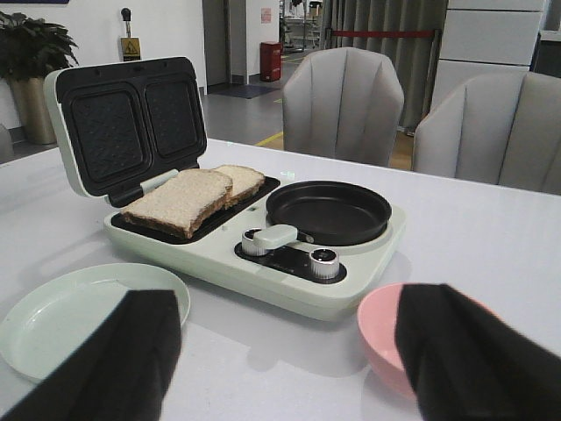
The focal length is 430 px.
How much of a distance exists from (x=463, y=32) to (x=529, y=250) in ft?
8.807

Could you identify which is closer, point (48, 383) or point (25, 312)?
point (48, 383)

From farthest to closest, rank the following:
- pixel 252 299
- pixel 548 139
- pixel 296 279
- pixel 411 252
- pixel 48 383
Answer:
pixel 548 139
pixel 411 252
pixel 252 299
pixel 296 279
pixel 48 383

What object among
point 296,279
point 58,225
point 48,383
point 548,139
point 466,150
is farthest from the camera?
point 466,150

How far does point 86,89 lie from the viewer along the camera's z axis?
54.1 cm

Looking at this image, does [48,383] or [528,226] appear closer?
[48,383]

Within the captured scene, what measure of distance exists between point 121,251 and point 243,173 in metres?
0.218

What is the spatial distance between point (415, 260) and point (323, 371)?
0.817ft

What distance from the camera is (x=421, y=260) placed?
59.7 centimetres

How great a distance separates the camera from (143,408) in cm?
7.9

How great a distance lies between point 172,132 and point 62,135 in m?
0.184

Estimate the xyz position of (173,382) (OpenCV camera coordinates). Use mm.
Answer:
(-95, 166, 396)

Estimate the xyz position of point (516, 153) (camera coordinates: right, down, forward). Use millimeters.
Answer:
(666, -130, 1216)

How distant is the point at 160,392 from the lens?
0.090 metres

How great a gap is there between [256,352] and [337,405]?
9.5cm

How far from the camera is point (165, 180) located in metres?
0.661

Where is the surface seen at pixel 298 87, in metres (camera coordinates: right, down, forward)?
(0.083, -0.463, 1.770)

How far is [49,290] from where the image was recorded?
19.35 inches

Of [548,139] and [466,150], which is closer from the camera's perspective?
[548,139]

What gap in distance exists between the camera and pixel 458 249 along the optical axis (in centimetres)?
62.7

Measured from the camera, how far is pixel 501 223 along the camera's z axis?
0.707 meters

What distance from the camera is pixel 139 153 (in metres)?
0.632

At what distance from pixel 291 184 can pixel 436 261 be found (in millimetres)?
227
